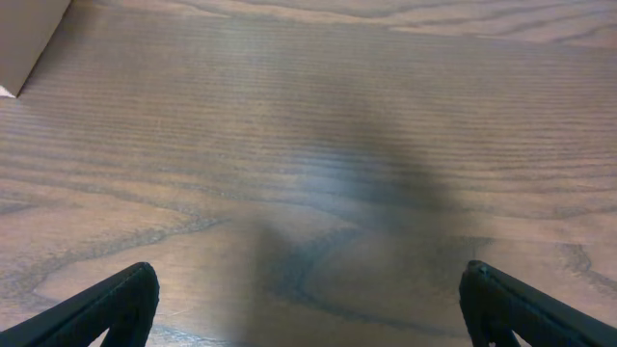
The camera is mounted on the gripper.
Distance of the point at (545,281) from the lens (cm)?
17.7 centimeters
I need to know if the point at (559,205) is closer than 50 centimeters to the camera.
Yes
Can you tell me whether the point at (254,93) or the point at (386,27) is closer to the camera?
The point at (254,93)
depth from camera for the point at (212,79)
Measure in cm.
23.5 centimeters
